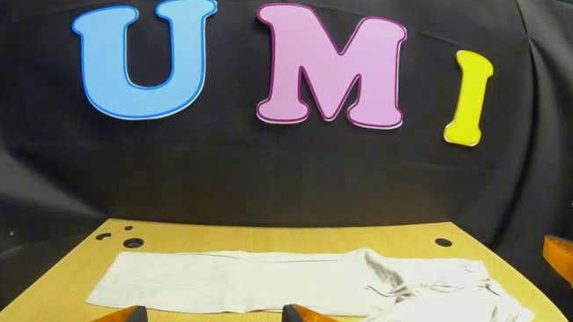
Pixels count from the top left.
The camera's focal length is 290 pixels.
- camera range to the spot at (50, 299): 316 millimeters
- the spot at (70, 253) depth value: 485 millimeters
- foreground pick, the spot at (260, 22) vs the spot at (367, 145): the spot at (260, 22)
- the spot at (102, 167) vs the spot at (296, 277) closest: the spot at (296, 277)
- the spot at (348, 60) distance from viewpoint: 600 millimeters
